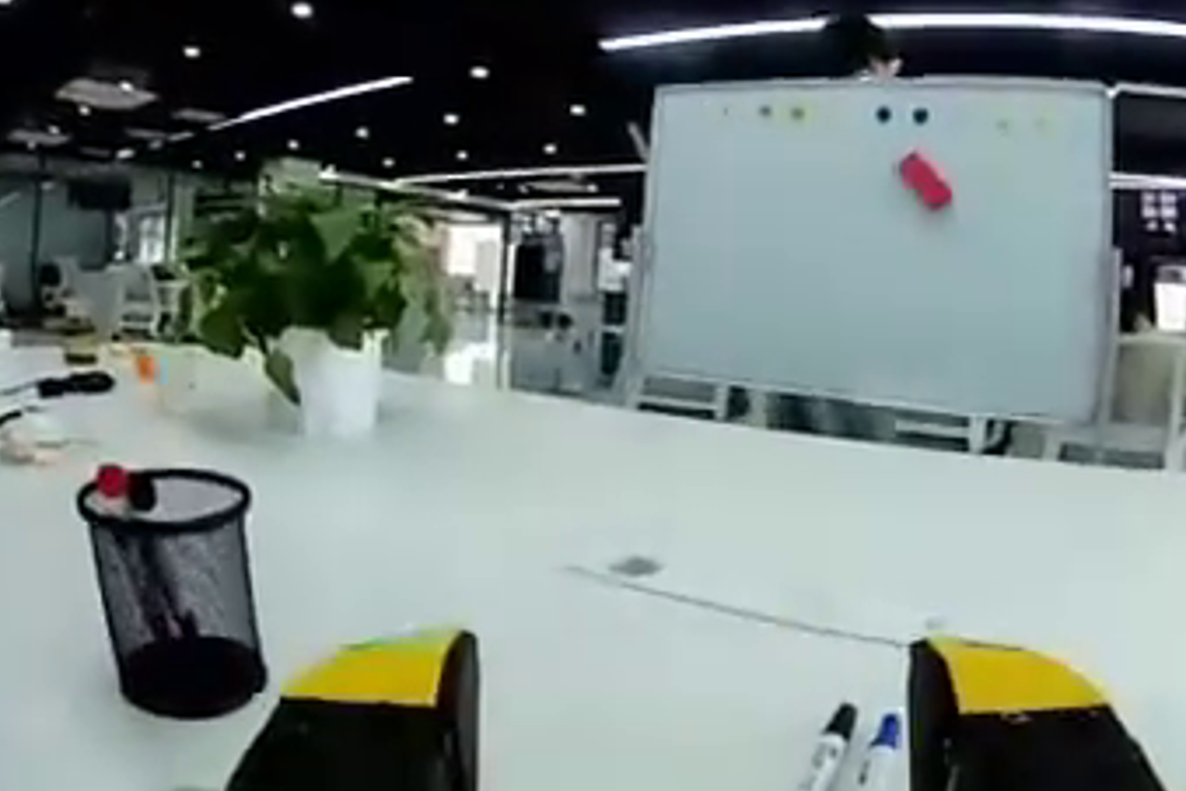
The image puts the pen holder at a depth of 25 centimeters.
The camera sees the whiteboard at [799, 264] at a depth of 138 centimeters.
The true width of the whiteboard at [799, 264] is 59 centimeters.
